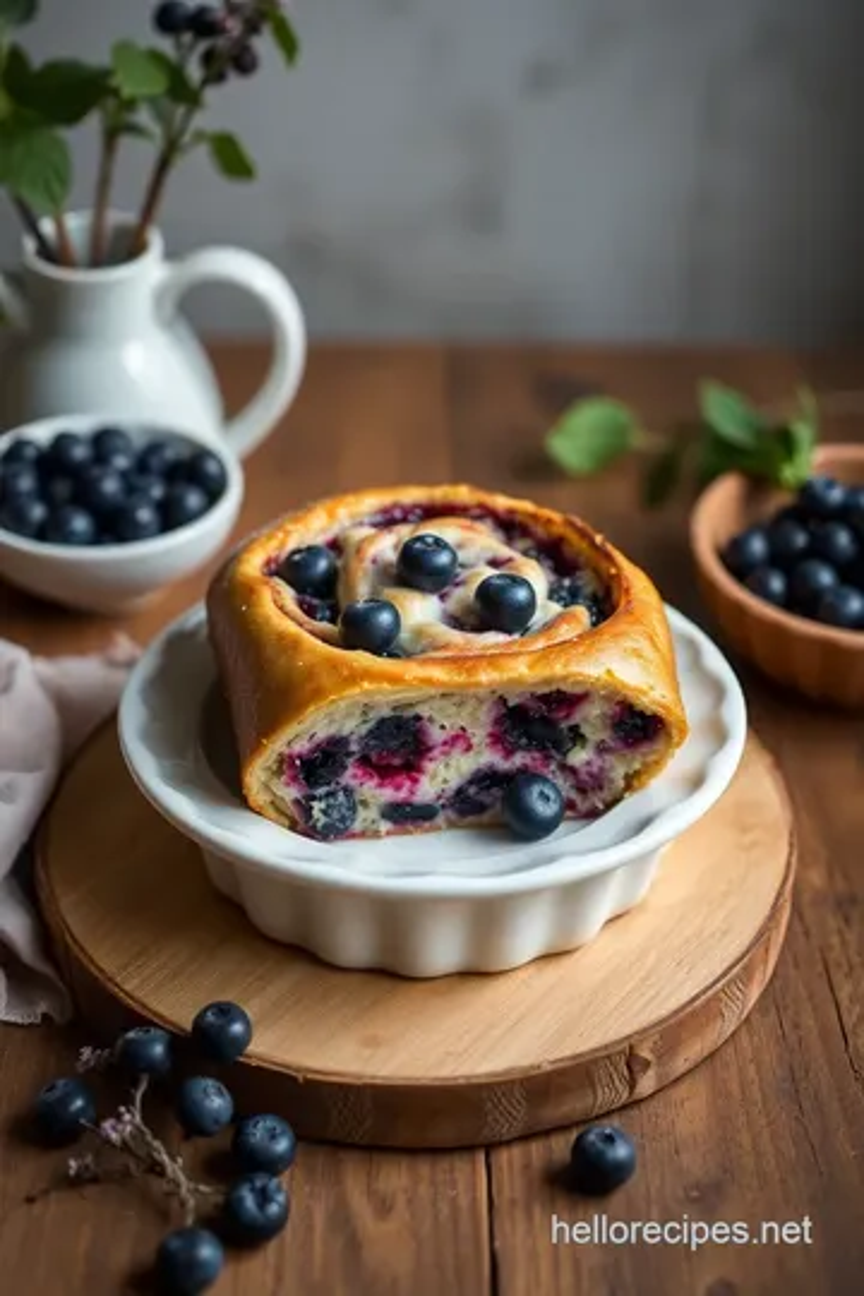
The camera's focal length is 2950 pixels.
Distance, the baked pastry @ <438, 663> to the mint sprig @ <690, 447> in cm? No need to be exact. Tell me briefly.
approx 30 cm
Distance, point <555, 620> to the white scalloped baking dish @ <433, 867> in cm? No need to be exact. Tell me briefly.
approx 7 cm
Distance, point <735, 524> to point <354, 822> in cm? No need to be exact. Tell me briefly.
approx 23 cm
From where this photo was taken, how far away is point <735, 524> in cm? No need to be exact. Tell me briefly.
Looks like 94 cm.
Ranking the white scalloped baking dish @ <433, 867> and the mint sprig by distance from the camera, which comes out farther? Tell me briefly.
The mint sprig is further.
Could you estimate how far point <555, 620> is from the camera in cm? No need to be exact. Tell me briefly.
Estimated at 77 cm.
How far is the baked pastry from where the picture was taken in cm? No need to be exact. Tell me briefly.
That's 75 cm.
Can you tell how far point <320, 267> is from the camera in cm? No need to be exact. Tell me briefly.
It's 112 cm away.
